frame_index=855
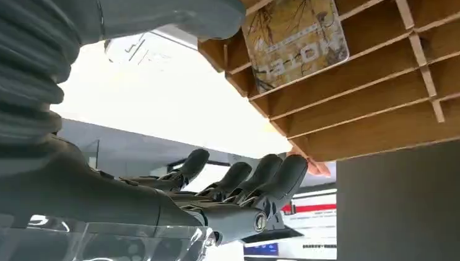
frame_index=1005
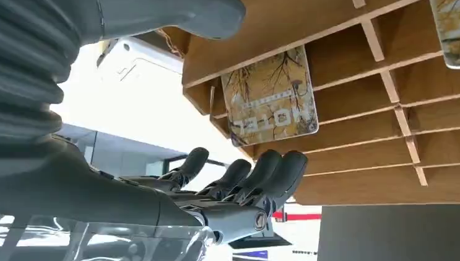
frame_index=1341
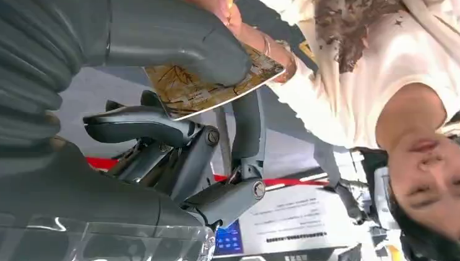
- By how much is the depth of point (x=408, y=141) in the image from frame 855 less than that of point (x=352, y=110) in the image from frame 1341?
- 19 inches
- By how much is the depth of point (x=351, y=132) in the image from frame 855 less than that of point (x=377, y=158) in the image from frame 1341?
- 60 inches
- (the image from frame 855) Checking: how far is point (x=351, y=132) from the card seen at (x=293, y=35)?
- about 4 inches
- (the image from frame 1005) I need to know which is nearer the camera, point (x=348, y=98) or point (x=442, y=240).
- point (x=348, y=98)
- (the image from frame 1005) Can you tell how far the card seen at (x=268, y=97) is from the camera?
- about 5 inches
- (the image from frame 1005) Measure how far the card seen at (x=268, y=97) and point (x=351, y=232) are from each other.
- about 8 inches
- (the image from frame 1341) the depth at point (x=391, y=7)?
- about 24 inches
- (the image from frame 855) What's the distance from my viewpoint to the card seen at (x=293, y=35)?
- about 5 inches
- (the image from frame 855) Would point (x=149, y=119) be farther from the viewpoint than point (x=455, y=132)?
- yes
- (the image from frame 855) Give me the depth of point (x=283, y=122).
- about 8 inches
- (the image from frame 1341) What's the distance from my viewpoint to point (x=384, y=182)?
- about 65 inches
